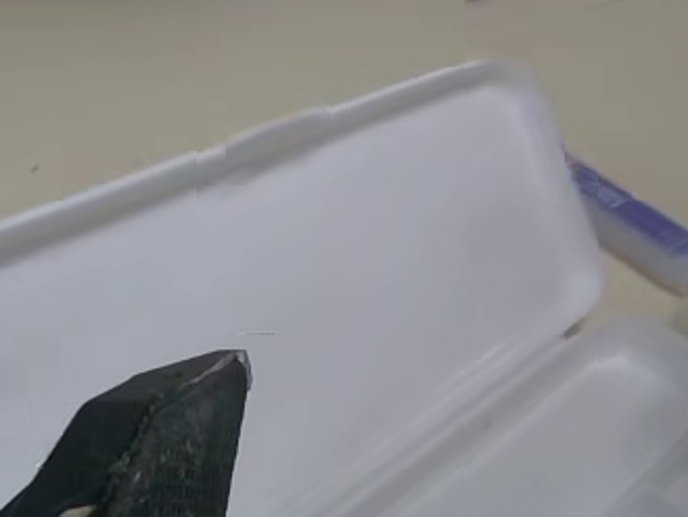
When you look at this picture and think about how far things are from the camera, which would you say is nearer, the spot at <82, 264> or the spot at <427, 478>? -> spot at <82, 264>
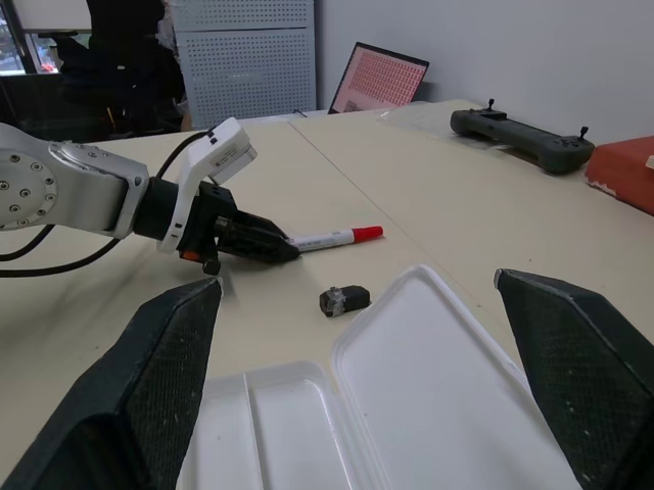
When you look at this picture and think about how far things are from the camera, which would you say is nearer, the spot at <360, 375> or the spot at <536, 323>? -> spot at <536, 323>
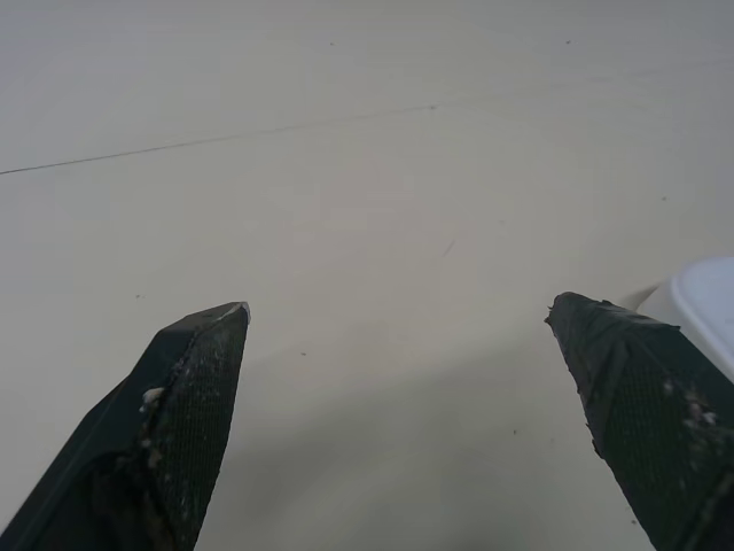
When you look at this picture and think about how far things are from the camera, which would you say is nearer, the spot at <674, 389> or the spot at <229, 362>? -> spot at <674, 389>
